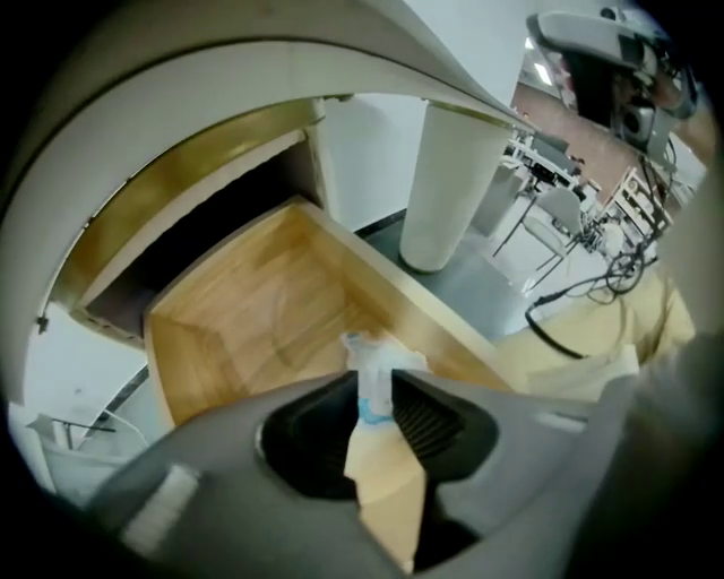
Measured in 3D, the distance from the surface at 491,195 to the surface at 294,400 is 2.028 m.
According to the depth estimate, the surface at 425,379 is 0.088 m from the camera.
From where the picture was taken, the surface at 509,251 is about 1.489 m away.
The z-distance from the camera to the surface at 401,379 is 0.096 m.
